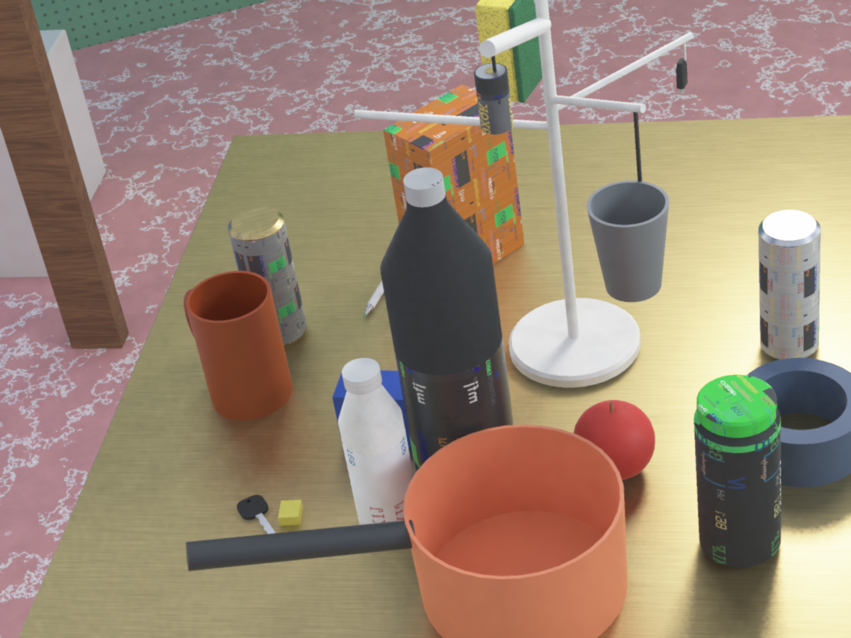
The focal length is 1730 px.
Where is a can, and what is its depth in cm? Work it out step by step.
Pixel: (789, 284)
Opposite edges: (789, 210), (789, 357)
Size in the image = 357 - 210 = 147 px
True size ≈ 13.6 cm
Depth = focal length × true size / size in the image = 1730 × 13.6 / 147 = 160.1 cm
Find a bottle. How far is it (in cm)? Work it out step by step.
Pixel: (444, 321)
Opposite edges: (390, 324), (497, 305)
Size in the image = √((497 - 390)² + (324 - 305)²) = 109 px
True size ≈ 8.5 cm
Depth = focal length × true size / size in the image = 1730 × 8.5 / 109 = 134.9 cm
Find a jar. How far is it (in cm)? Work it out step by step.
Pixel: (738, 470)
Opposite edges: (696, 471), (780, 470)
Size in the image = √((780 - 696)² + (471 - 470)²) = 84 px
True size ≈ 6.3 cm
Depth = focal length × true size / size in the image = 1730 × 6.3 / 84 = 129.8 cm
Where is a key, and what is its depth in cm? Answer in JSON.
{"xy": [255, 510], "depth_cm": 149.0}
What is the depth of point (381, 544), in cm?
131.5
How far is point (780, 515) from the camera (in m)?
1.358
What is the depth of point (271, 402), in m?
1.590
